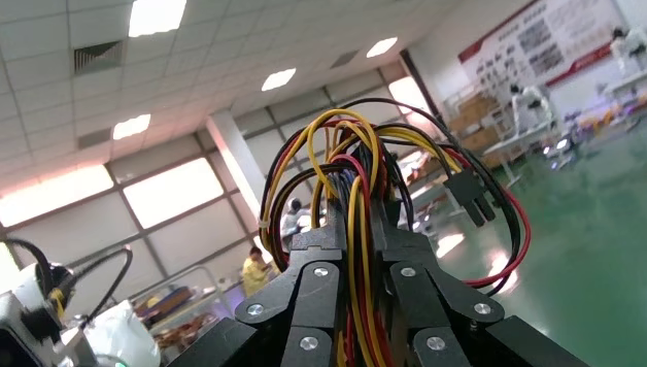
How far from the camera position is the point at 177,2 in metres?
4.877

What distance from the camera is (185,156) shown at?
8.552 m

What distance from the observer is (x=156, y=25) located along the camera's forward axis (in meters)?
5.012

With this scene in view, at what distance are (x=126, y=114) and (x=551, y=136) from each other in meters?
7.183

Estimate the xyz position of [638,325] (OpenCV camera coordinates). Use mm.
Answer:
(1535, 691, 2127)

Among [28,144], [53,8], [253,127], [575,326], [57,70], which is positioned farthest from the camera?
[253,127]

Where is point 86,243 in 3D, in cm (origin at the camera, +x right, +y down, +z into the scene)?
(-381.3, 97.3, 714.8)

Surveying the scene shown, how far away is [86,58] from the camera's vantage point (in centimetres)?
489.7

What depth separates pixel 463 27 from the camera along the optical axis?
33.202 ft

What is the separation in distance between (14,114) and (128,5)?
194.4 centimetres

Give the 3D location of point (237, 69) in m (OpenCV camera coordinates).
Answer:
(-1.347, -1.774, 7.165)

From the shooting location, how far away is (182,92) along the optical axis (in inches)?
270.67

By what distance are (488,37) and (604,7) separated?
222.6 centimetres

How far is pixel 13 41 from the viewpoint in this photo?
4.122 m

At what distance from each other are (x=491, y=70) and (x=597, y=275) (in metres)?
7.801

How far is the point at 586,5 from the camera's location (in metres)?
8.225

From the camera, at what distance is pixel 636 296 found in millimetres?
2381

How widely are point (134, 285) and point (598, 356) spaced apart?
6.908 m

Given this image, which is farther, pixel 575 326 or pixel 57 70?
pixel 57 70

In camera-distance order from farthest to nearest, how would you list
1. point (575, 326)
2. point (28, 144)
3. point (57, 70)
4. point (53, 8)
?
point (28, 144) → point (57, 70) → point (53, 8) → point (575, 326)

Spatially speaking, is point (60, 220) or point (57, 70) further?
point (60, 220)

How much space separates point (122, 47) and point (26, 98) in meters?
1.176

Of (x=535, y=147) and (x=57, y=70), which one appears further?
(x=535, y=147)
